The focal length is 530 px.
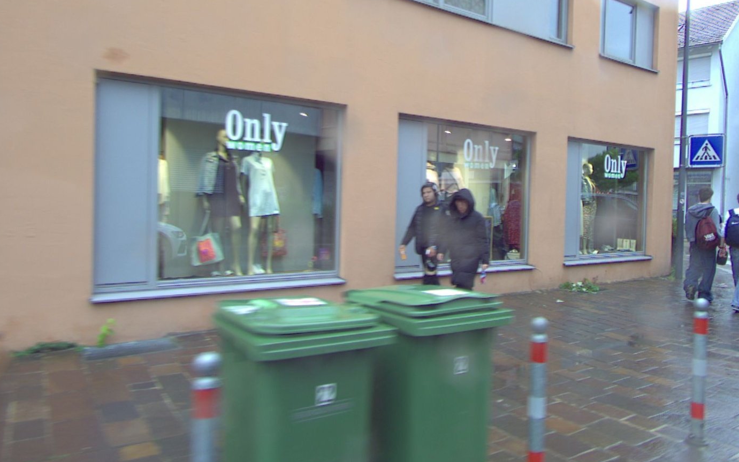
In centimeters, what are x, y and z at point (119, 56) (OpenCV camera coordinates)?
(-256, -172, 529)

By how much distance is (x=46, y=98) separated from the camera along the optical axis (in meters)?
4.92

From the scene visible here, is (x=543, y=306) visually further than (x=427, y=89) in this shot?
Yes

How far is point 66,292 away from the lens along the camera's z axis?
16.9ft

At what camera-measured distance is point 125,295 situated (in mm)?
5426

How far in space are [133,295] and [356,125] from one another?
341 cm

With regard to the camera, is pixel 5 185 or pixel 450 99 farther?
pixel 450 99

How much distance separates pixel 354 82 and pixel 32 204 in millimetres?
3965

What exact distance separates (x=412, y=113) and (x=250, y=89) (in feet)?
8.30

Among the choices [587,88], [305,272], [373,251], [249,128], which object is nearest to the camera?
[249,128]

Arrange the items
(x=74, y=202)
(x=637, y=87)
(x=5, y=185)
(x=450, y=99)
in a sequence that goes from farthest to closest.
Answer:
(x=637, y=87)
(x=450, y=99)
(x=74, y=202)
(x=5, y=185)

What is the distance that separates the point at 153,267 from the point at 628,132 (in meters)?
9.35

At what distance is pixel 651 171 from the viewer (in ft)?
37.2

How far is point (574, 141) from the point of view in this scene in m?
9.98

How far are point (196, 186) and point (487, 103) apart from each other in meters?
4.67

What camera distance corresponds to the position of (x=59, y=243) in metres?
5.07

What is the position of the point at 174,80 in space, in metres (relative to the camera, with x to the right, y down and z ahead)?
(-2.13, -1.58, 5.65)

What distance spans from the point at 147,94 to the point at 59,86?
847 mm

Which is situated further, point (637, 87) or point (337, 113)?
point (637, 87)

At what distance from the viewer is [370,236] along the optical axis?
7.24 m

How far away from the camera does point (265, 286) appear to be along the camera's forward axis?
6346mm

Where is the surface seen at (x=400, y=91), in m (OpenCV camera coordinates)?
(0.44, -1.88, 7.35)

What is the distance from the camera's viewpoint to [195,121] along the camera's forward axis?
6.58 m
